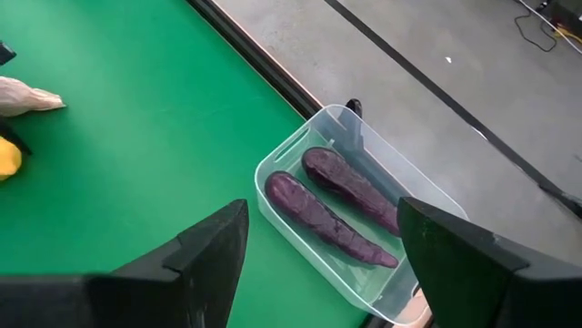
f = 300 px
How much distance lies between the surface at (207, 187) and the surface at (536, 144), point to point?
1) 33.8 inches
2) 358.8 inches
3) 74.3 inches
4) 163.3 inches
3)
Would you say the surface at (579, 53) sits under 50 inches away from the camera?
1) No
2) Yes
1)
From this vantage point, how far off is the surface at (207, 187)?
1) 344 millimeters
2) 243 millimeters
1)
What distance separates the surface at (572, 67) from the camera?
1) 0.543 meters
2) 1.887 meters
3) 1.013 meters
2)
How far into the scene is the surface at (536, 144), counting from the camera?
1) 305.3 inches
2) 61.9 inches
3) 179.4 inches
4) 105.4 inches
2)
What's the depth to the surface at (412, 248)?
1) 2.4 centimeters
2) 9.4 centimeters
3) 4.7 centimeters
2)
